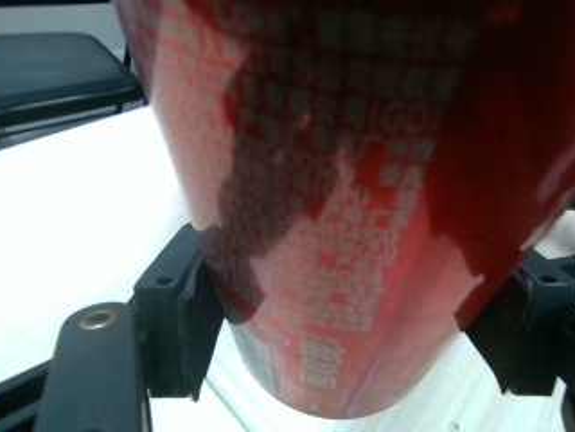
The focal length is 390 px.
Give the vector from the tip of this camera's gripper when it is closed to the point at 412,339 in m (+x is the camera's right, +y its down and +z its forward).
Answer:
(0.008, 0.014, -0.046)

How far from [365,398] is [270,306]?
0.122 ft

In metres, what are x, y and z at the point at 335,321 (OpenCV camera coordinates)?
(0.008, 0.017, 0.062)

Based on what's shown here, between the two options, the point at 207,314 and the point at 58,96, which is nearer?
the point at 207,314

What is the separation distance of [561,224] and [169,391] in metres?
0.47

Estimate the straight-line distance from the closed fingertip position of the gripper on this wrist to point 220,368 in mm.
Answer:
179

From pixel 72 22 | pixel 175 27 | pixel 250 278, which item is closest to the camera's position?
pixel 175 27

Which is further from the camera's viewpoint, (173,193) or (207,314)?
(173,193)

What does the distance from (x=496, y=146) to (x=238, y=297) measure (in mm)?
49

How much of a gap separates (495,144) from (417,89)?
0.035 ft

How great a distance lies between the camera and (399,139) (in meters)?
0.04

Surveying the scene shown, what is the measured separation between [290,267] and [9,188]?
38.5 centimetres

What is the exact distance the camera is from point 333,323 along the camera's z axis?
0.06 meters

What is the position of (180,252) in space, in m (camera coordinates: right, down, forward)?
(-0.022, 0.008, 0.083)

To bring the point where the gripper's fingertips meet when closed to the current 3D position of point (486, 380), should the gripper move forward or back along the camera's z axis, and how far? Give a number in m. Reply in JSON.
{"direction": "forward", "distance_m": 0.159}

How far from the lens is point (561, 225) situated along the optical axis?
1.356 feet

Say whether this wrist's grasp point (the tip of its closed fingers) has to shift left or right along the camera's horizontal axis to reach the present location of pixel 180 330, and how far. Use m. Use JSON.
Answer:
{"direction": "left", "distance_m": 0.033}

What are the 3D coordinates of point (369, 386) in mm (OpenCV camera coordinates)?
(17, 35, 80)

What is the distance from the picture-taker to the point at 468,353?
0.940 feet

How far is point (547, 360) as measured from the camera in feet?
0.24

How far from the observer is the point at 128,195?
36.3cm

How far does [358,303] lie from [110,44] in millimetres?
1784

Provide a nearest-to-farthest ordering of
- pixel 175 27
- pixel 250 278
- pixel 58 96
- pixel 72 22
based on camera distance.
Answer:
pixel 175 27 → pixel 250 278 → pixel 58 96 → pixel 72 22

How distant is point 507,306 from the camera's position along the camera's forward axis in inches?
2.99

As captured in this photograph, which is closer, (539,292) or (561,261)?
(539,292)

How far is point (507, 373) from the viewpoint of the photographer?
7.6 centimetres

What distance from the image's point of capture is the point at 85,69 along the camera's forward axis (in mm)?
1028
